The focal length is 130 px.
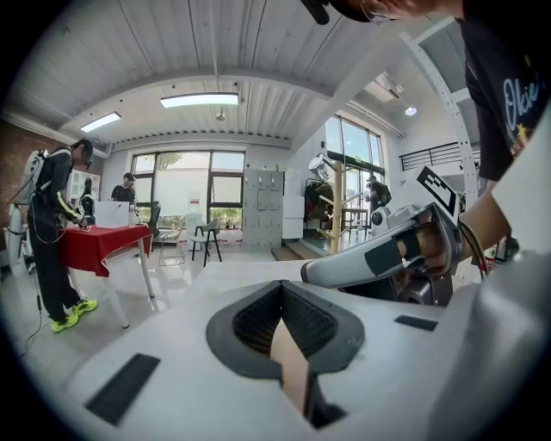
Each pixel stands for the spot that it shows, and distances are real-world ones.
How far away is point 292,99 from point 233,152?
2.13 m

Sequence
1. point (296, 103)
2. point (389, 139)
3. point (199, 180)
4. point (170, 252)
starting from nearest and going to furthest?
point (296, 103), point (170, 252), point (199, 180), point (389, 139)

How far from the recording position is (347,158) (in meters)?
4.29

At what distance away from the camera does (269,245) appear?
295.8 cm

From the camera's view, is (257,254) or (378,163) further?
(378,163)

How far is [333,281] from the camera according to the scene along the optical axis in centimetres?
8.9

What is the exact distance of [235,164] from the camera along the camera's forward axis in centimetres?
336.3

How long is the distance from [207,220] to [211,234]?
1251 millimetres

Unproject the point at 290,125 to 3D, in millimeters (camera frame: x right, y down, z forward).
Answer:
(286, -2128, 2651)

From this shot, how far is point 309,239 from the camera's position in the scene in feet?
9.71

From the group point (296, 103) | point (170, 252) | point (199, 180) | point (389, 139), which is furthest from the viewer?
point (389, 139)

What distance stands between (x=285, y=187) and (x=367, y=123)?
16.391 feet

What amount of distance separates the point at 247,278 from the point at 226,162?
3651mm

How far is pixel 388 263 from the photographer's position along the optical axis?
7.6 centimetres

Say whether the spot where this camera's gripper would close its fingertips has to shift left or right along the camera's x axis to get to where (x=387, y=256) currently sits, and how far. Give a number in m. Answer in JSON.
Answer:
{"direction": "right", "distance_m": 0.073}

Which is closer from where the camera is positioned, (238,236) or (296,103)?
(296,103)

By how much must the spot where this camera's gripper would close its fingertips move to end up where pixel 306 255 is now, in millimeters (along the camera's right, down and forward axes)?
(471, 610, 2051)

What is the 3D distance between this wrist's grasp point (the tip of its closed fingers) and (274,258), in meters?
2.52

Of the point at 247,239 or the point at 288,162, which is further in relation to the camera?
the point at 288,162

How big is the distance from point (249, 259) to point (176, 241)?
1.98 metres

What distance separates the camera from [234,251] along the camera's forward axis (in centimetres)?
276.8

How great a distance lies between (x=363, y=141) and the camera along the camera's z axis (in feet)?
14.79

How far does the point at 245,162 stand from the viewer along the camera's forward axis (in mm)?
3150

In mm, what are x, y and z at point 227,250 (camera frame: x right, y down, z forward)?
(-1150, 761, 2807)

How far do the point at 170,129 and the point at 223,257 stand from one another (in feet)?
10.91

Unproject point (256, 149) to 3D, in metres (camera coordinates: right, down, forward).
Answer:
(-0.562, -1.790, 3.199)

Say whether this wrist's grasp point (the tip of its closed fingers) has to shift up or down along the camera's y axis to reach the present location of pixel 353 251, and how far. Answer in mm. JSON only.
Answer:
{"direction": "up", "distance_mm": 28}
